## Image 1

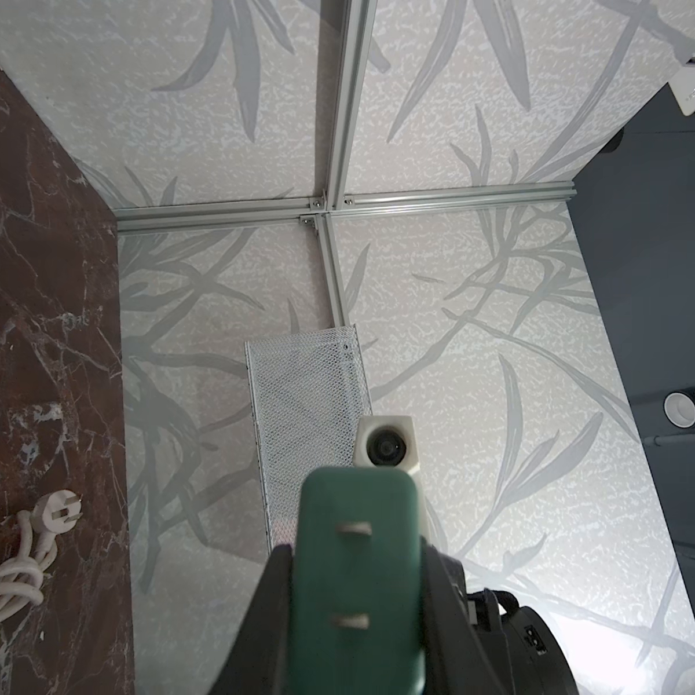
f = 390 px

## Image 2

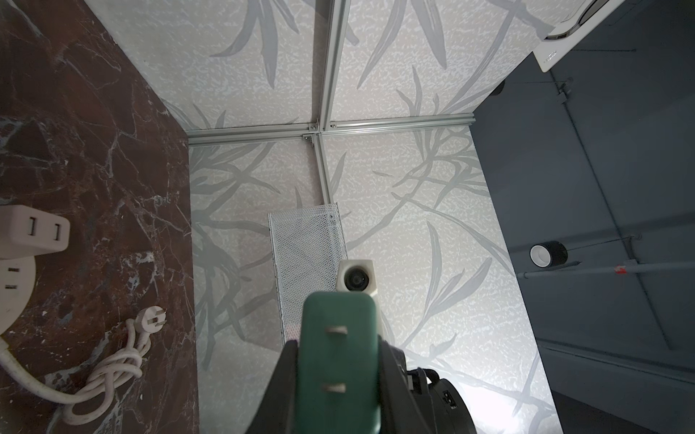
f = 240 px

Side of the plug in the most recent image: left.
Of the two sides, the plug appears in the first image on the left.
